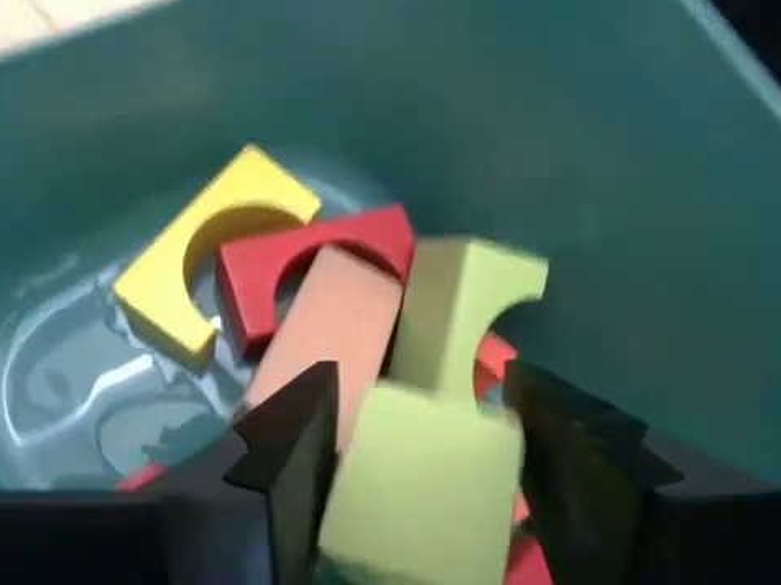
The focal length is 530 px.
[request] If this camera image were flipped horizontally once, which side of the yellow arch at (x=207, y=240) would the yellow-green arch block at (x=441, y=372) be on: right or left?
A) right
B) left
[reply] B) left
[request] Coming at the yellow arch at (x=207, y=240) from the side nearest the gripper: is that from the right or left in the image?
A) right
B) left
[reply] A) right
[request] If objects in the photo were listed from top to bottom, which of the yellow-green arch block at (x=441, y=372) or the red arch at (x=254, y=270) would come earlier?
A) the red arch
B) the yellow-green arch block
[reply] A) the red arch
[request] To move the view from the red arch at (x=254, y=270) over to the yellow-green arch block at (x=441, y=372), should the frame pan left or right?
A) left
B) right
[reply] B) right
